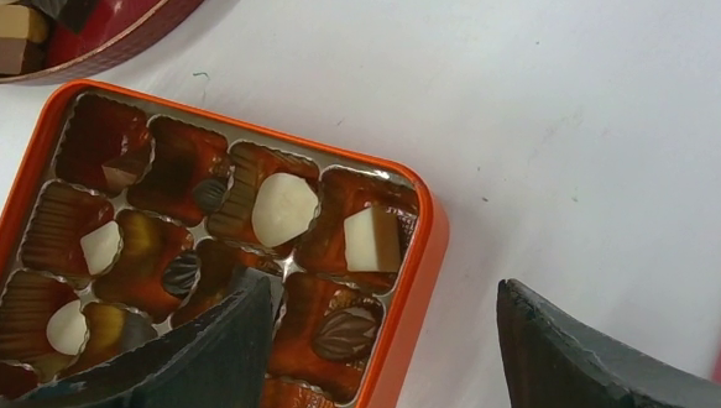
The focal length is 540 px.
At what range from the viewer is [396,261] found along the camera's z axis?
0.730 ft

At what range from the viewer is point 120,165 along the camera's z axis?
0.257 m

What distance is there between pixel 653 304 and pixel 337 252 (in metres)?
0.136

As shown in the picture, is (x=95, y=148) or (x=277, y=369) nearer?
(x=277, y=369)

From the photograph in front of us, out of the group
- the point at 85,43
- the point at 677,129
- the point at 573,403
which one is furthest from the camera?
the point at 85,43

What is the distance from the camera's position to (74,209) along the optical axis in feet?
0.854

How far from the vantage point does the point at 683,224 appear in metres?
0.217

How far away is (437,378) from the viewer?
0.234m

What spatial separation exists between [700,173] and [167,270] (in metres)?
0.240

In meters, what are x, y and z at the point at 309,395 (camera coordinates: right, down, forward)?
(-0.022, 0.085, 0.234)

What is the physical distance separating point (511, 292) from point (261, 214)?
0.455ft

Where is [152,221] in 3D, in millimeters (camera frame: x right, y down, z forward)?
(-97, 9, 254)

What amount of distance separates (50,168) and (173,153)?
0.056 metres

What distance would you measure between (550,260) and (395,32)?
13.4 cm

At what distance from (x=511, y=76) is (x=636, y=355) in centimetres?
18.3

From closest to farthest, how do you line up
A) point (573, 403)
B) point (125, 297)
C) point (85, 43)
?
point (573, 403) → point (125, 297) → point (85, 43)

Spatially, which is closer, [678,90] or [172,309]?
[678,90]

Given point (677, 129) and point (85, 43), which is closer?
point (677, 129)

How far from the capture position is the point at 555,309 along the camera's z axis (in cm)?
11.2

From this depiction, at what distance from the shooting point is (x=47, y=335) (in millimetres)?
261

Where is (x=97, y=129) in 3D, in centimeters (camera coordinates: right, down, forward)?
(-12.3, -3.5, 25.7)

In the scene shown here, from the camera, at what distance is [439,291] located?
0.241m

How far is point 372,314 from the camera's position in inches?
8.88
